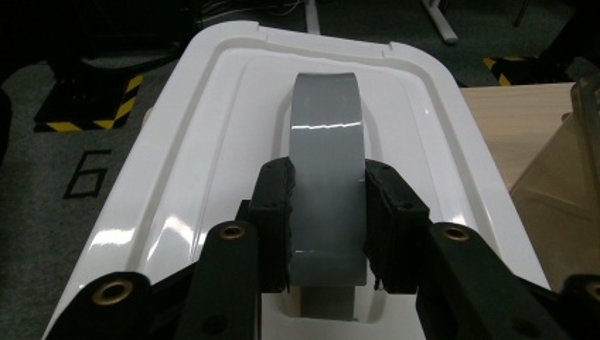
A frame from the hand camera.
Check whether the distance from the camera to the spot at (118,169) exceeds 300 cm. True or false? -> false
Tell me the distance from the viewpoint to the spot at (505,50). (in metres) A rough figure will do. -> 1.62 m
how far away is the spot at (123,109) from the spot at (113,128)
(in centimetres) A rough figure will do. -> 11 cm
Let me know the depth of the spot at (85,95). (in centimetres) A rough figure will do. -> 129 cm
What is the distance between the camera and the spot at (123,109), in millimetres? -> 1275 mm
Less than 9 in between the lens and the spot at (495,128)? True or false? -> false
